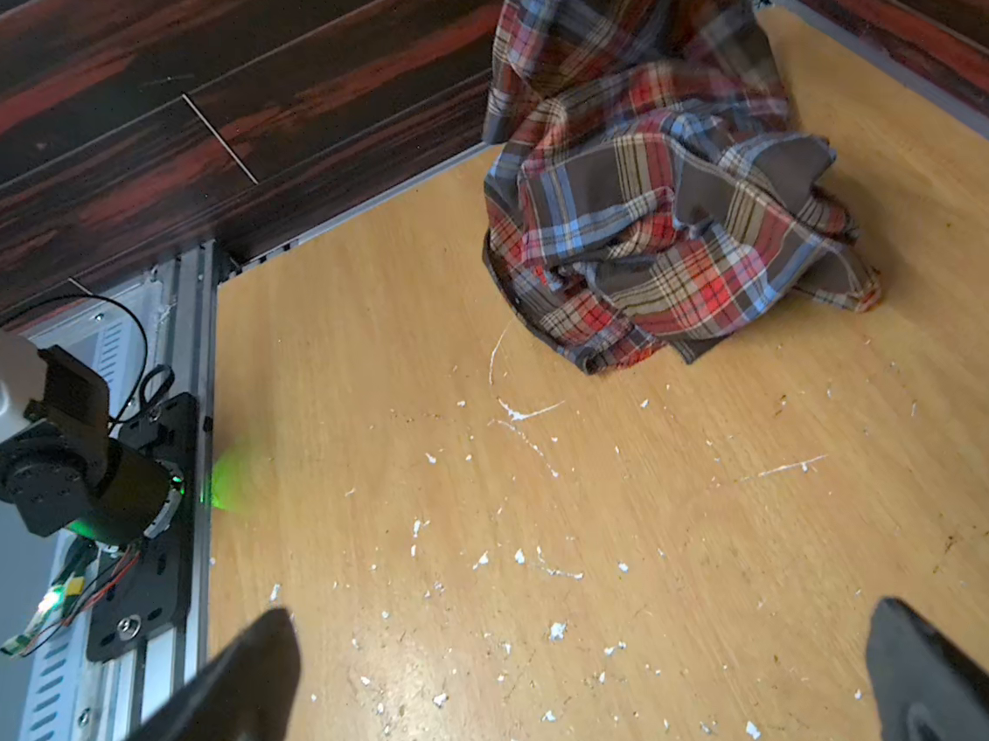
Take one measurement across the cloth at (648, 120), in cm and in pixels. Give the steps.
True span ≈ 25.2 cm
Opposite edges: (486, 178), (777, 74)
Apparent span = √((777 - 486)² + (178 - 74)²) = 309 px
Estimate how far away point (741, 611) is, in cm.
33.9
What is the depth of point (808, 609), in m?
0.331
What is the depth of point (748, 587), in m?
0.345
